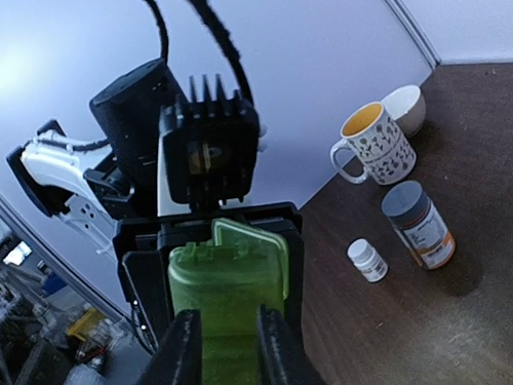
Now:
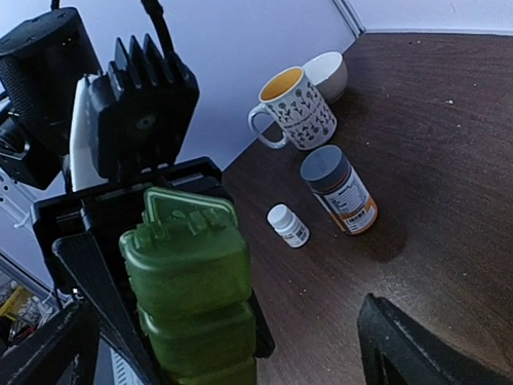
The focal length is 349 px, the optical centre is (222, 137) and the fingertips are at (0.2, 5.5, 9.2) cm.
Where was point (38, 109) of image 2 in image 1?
[133, 150]
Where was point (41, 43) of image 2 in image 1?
[133, 89]
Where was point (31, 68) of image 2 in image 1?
[124, 110]
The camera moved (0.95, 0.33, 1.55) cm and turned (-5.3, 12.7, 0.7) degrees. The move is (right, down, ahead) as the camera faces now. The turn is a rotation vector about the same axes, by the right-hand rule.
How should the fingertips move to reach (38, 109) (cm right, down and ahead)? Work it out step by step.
In image 1: (133, 150)
Lens distortion: too large to triangulate
Estimated depth ~ 18.4 cm
Right of the camera ~ -10.8 cm
Down from the camera ~ -1.6 cm
From the fingertips = (right, down, depth) - fingertips = (-10.8, -1.6, 18.4) - (0.2, 5.5, 9.2) = (-11.0, -7.1, 9.2) cm
Would the fingertips close on that exact spot? no
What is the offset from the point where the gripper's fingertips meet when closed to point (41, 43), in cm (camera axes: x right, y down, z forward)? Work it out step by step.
In image 1: (133, 89)
Lens distortion: too large to triangulate
Estimated depth ~ 16.4 cm
Right of the camera ~ -9.6 cm
Down from the camera ~ -5.0 cm
From the fingertips = (right, down, depth) - fingertips = (-9.6, -5.0, 16.4) - (0.2, 5.5, 9.2) = (-9.8, -10.5, 7.2) cm
Would the fingertips close on that exact spot? no
